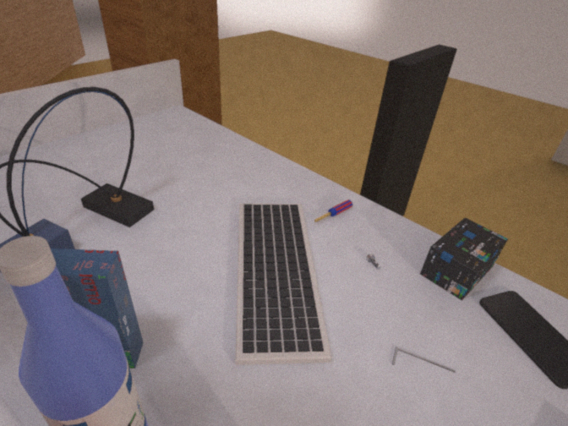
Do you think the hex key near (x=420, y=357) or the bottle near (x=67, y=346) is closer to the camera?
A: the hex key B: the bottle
B
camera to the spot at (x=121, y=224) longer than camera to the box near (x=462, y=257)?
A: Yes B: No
A
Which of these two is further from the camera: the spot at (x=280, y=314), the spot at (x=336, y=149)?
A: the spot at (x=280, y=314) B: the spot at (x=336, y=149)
B
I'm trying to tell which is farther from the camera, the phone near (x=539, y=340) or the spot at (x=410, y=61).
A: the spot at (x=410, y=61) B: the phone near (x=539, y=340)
A
